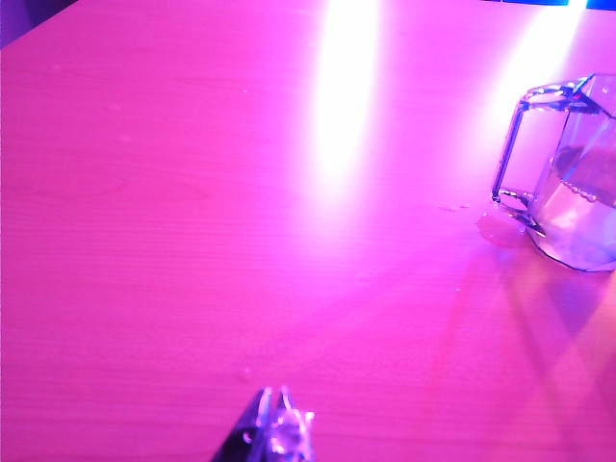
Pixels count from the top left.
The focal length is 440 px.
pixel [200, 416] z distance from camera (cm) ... 20.1
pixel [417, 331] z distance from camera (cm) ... 24.3
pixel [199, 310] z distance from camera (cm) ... 24.5
